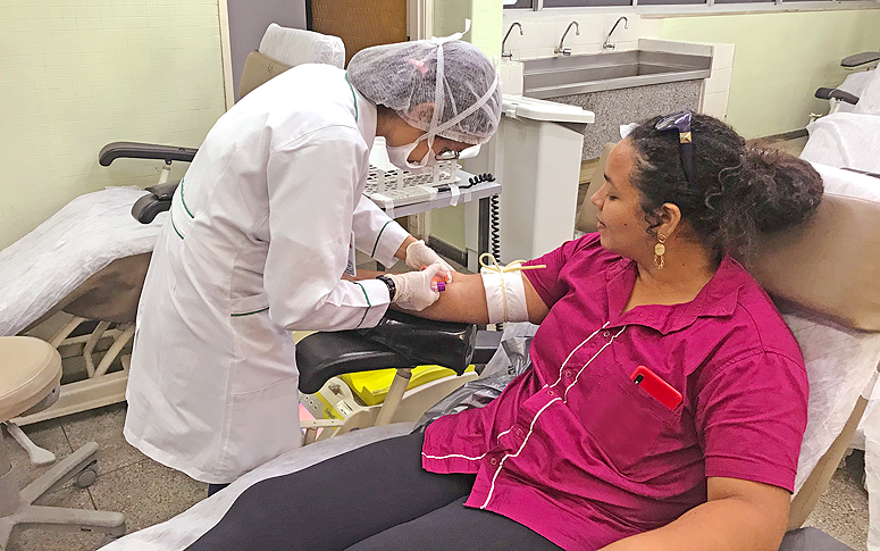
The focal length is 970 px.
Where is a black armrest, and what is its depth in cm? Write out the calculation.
Location: (392, 349)
Edges: (296, 358), (499, 337)
Span in pixels = √((499 - 296)² + (358 - 337)²) = 204 px
True span ≈ 38.1 cm
Distance from the camera = focal length · true span / span in pixels = 970 · 38.1 / 204 = 181.2 cm
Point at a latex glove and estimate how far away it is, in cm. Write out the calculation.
Location: (416, 289)
Edges: (394, 303), (442, 268)
Span in pixels = √((442 - 394)² + (303 - 268)²) = 59 px
True span ≈ 11.3 cm
Distance from the camera = focal length · true span / span in pixels = 970 · 11.3 / 59 = 185.8 cm
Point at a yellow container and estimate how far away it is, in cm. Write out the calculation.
Location: (384, 378)
Edges: (350, 387), (472, 367)
Span in pixels = √((472 - 350)² + (387 - 367)²) = 124 px
True span ≈ 28.9 cm
Distance from the camera = focal length · true span / span in pixels = 970 · 28.9 / 124 = 226.1 cm
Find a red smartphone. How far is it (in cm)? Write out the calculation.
Location: (656, 386)
Edges: (635, 370), (678, 403)
Span in pixels = √((678 - 635)² + (403 - 370)²) = 54 px
True span ≈ 8.7 cm
Distance from the camera = focal length · true span / span in pixels = 970 · 8.7 / 54 = 156.3 cm
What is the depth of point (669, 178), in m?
1.613
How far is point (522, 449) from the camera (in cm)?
167.4
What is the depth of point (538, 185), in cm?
307.6
